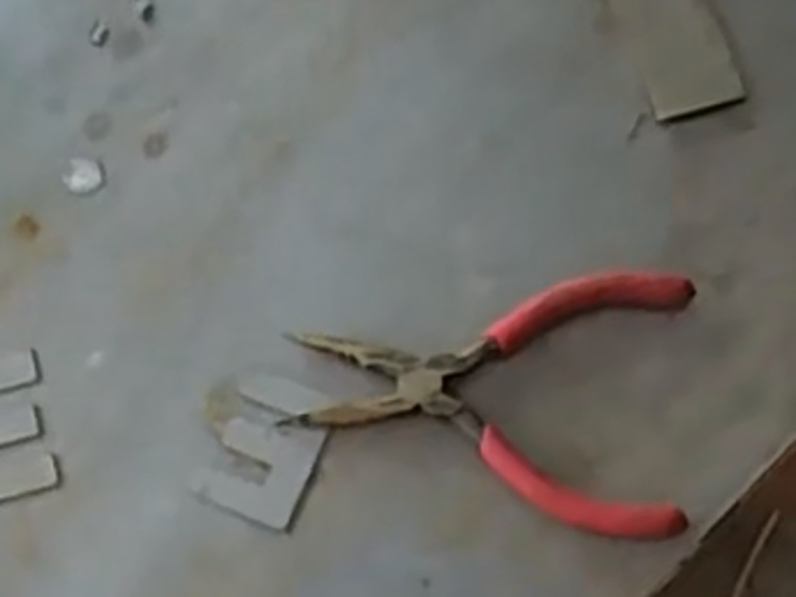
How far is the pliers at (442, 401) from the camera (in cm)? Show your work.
Opposite edges: (292, 337), (687, 522)
True span across the view ≈ 15.9 cm
Span in pixels = √((687 − 292)² + (522 − 337)²) = 436 px
Focal length ≈ 1400 px
Depth = focal length × true span / span in pixels = 1400 × 15.9 / 436 = 51.1 cm
